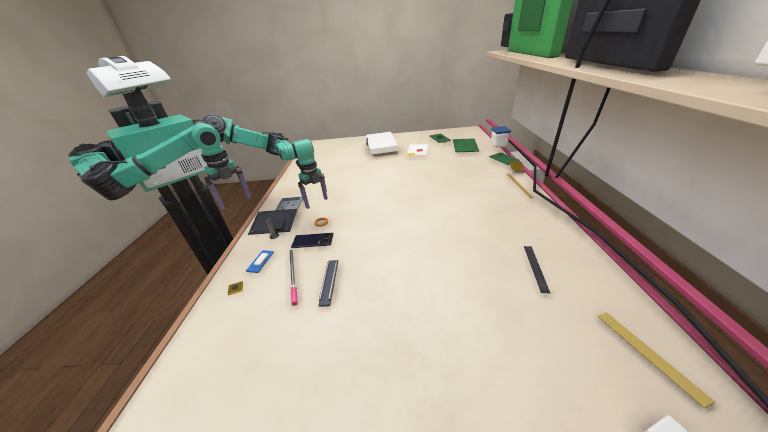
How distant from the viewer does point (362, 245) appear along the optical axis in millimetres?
1022

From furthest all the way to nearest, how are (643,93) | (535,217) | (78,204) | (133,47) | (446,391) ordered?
(133,47) → (78,204) → (535,217) → (643,93) → (446,391)

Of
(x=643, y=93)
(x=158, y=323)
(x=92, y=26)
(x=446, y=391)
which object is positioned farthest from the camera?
(x=92, y=26)

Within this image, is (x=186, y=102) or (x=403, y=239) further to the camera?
(x=186, y=102)

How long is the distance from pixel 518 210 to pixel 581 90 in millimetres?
750

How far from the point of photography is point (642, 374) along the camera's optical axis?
0.588 meters

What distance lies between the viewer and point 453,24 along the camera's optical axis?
8.442 feet

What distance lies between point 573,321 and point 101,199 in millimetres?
3324

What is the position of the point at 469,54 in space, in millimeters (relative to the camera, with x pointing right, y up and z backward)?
(844, 1595, -2711)

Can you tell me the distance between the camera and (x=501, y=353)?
650 mm

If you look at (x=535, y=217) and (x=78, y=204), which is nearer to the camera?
(x=535, y=217)

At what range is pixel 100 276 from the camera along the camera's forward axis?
220.1cm

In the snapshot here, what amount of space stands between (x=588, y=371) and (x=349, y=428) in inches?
20.75

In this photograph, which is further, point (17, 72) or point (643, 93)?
point (17, 72)

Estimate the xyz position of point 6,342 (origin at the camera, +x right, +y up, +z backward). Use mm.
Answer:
(-2345, -786, -1706)

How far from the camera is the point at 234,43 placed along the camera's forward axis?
8.679 feet

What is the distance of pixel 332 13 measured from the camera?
252.0 cm

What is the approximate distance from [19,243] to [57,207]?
32.5 cm

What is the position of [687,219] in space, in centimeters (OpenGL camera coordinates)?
(98.9, -1.1, -89.5)

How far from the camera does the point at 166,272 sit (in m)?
2.171

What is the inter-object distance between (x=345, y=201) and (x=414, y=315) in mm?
696

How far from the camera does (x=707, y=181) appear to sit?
830mm

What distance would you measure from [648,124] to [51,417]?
2948mm
